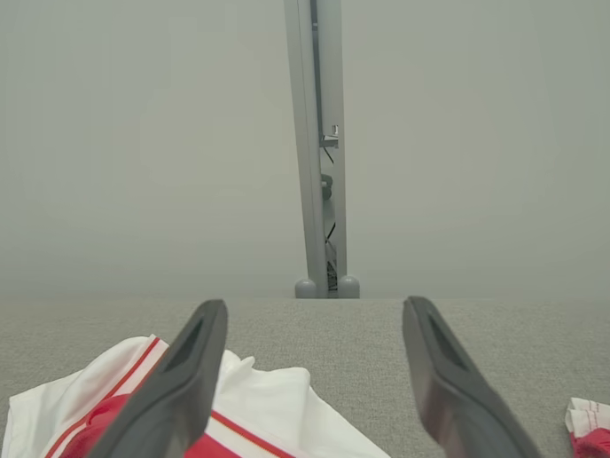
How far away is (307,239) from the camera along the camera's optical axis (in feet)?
2.457

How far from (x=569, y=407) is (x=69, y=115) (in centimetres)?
75.7

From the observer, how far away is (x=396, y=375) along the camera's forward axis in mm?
339

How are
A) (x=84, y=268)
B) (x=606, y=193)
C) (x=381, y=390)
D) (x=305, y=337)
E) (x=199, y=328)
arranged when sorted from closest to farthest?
1. (x=199, y=328)
2. (x=381, y=390)
3. (x=305, y=337)
4. (x=606, y=193)
5. (x=84, y=268)

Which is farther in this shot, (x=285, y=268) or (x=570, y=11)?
(x=285, y=268)

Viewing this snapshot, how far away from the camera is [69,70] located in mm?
684

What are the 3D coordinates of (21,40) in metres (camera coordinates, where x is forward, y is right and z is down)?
(0.675, -0.423, -0.280)

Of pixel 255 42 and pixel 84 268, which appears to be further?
pixel 84 268

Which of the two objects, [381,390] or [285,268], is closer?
[381,390]

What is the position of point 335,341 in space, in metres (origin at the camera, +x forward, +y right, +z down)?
(0.392, 0.027, 0.103)

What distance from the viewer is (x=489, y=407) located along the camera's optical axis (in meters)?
0.073

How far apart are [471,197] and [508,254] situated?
0.120 meters

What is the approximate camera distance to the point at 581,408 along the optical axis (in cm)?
28.4

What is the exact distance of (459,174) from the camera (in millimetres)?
683

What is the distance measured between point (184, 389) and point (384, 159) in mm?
644

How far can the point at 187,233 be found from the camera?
757 millimetres

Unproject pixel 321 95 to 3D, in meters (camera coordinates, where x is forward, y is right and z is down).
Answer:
(0.682, 0.024, -0.200)

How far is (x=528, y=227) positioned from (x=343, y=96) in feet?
1.179

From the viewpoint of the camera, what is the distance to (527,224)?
697 mm

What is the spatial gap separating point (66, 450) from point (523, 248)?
69.3 cm

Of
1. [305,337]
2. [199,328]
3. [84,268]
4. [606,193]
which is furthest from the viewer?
[84,268]

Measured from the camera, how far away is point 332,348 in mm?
381

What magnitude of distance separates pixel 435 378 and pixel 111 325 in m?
0.433
